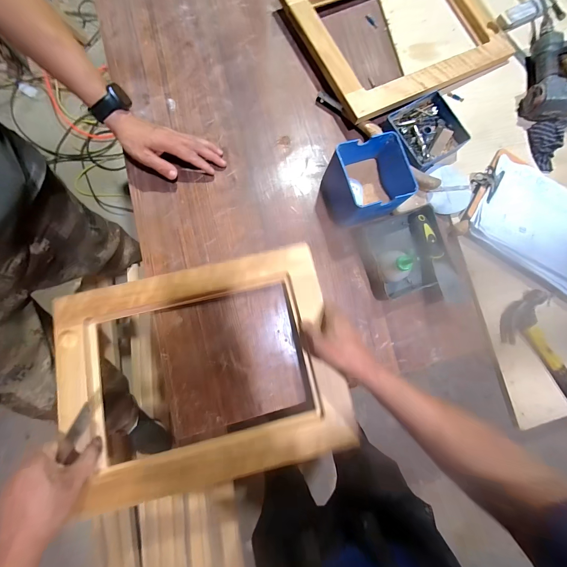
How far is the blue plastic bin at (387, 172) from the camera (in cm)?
49.3
